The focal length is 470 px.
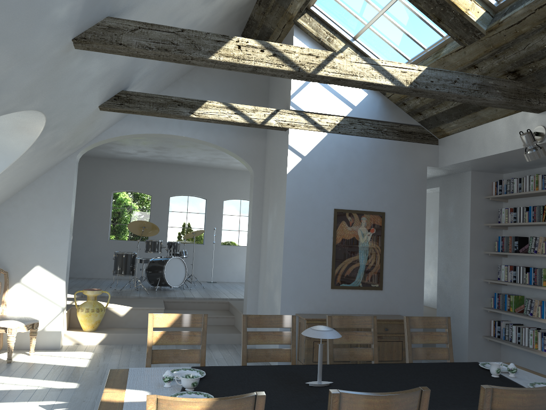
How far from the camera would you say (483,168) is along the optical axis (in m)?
6.59

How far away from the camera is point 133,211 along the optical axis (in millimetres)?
11880

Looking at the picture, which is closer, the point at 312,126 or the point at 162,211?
the point at 312,126

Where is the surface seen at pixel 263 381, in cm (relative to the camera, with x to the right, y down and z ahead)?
(-6, 110, 295)

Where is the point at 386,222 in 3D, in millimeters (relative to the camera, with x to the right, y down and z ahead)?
(1538, 235, 6419)

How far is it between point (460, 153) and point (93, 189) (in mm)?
8716

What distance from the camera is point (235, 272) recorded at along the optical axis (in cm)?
1233

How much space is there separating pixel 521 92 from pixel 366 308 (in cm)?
320

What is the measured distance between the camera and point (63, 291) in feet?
21.4

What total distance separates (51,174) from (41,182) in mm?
171

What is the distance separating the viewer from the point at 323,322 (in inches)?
227

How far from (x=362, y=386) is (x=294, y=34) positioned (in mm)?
4736

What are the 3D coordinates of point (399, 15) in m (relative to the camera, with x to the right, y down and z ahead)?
(1.46, -2.18, 5.44)

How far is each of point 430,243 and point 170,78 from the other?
5.99 meters

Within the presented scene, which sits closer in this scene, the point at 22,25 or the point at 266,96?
the point at 22,25

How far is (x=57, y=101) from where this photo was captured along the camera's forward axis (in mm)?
4588

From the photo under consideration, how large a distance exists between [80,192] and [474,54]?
31.3 feet

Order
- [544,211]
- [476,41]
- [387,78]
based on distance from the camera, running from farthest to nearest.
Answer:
[544,211], [476,41], [387,78]

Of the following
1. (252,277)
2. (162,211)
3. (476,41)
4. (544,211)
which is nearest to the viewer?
(476,41)

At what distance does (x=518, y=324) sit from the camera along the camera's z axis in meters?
6.35

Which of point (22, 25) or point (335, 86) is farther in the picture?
point (335, 86)

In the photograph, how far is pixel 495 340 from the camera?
6.44 meters

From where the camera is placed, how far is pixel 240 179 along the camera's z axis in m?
12.5
